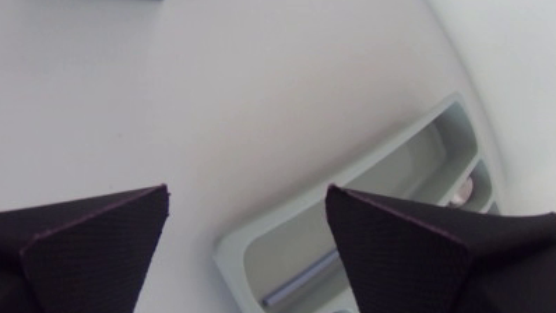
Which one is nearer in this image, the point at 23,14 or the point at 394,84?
the point at 23,14

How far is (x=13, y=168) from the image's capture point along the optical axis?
0.514ft

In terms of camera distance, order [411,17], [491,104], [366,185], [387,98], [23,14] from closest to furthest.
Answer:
[23,14] < [366,185] < [387,98] < [411,17] < [491,104]

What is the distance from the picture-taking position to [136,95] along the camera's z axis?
0.215 meters

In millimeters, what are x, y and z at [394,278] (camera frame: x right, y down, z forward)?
(29, 31, 72)

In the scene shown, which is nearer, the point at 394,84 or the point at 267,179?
the point at 267,179

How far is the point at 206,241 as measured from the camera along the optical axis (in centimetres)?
21.9

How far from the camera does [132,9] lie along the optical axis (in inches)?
8.90

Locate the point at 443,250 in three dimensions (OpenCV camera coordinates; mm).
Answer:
(33, 19, 55)

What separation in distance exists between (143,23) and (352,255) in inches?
9.32

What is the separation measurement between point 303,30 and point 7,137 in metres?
0.298

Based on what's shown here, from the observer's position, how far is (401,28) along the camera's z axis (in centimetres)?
44.2

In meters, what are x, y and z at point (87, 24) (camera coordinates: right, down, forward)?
(-0.151, -0.101, 0.203)

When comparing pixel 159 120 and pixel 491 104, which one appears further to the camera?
pixel 491 104

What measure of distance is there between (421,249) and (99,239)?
69 mm

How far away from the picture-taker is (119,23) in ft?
0.716

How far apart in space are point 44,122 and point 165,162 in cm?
9.4

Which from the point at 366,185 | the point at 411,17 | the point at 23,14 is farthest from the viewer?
the point at 411,17

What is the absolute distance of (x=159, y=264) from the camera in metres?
0.198

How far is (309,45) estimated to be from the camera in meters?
0.322

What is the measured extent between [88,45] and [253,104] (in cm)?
14.5

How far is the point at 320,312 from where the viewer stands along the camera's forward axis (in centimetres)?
21.1
